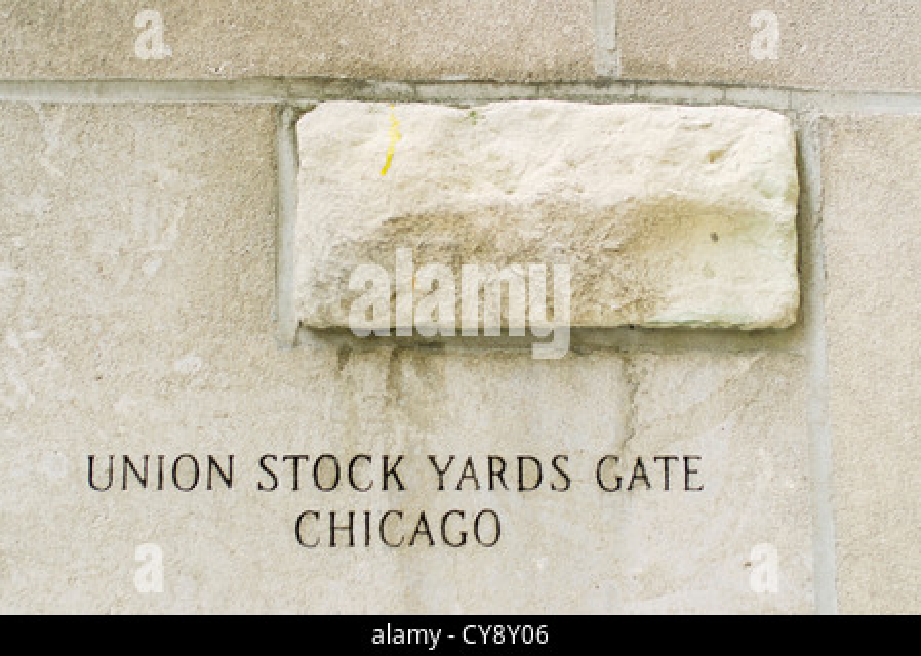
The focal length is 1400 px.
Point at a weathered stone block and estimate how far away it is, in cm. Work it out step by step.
Location: (550, 212)
Opposite edges: (300, 208), (792, 216)
Apparent size = sqrt((792 - 300)**2 + (216 - 208)**2) = 492 px
True size ~ 29.5 cm
Distance from the camera = focal length * true size / apparent size = 1400 * 29.5 / 492 = 83.9 cm
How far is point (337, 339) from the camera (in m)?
0.84
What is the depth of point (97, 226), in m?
0.85
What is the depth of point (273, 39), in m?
0.86
